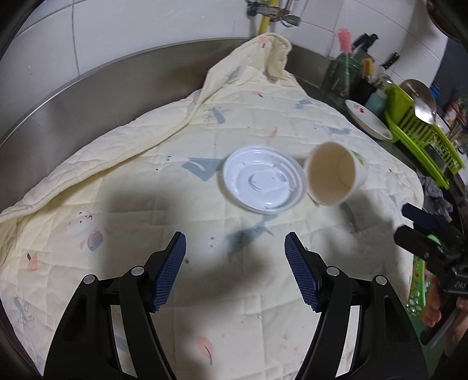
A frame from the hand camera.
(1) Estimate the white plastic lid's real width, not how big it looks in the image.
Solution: 10.0 centimetres
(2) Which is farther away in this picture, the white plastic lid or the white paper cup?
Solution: the white plastic lid
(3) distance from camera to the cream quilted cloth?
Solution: 18.6 centimetres
